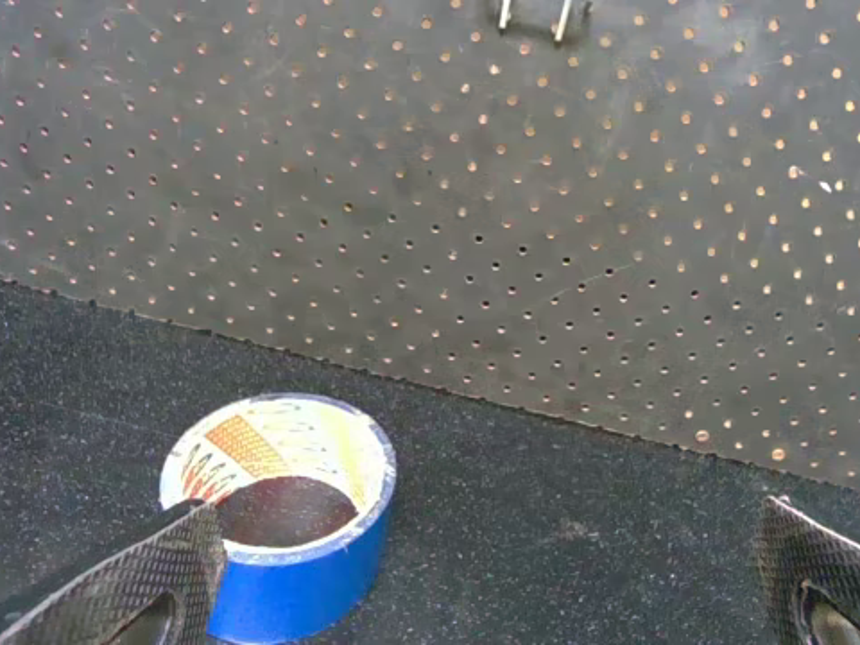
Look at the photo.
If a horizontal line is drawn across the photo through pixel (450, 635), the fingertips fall above it.
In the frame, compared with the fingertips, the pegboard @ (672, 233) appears higher.
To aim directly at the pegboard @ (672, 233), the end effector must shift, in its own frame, down.
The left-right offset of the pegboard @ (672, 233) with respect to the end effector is 9.8 cm right.
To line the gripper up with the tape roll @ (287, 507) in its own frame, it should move 9.8 cm left and 13.2 cm down.
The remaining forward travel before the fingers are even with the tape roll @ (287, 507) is 12.8 cm.
